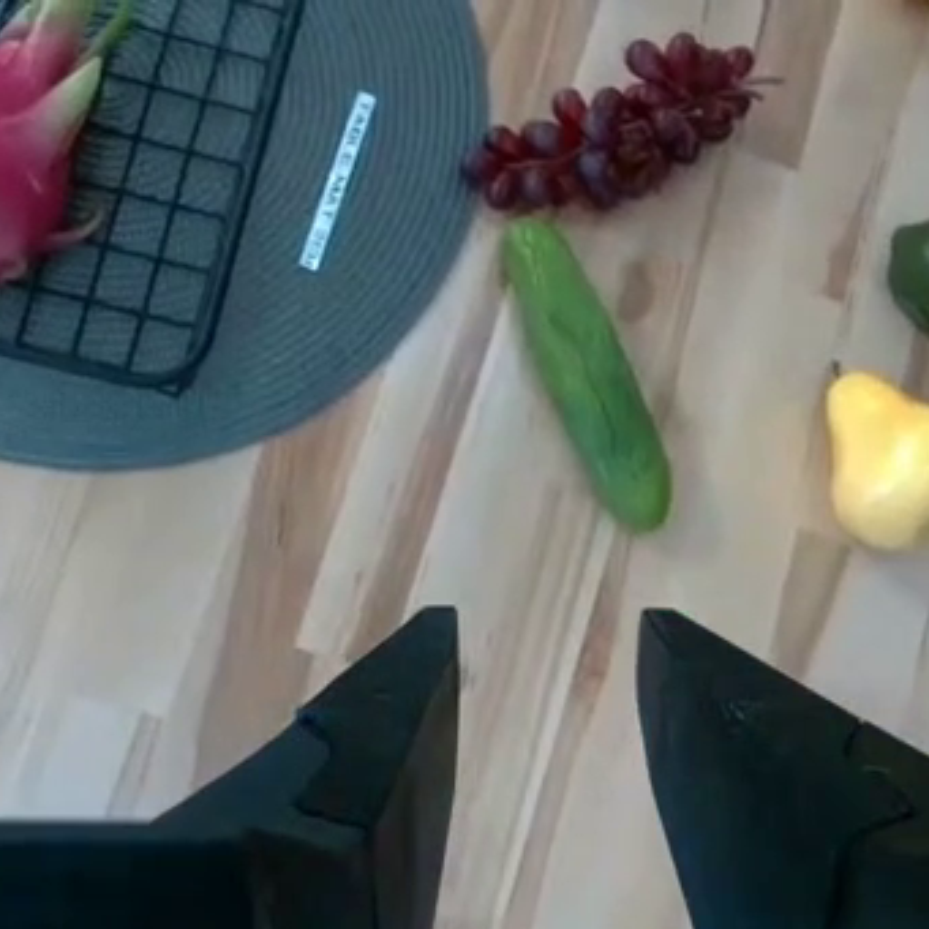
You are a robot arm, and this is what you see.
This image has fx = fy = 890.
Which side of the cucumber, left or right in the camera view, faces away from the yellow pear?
left

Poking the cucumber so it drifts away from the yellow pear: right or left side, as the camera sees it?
right

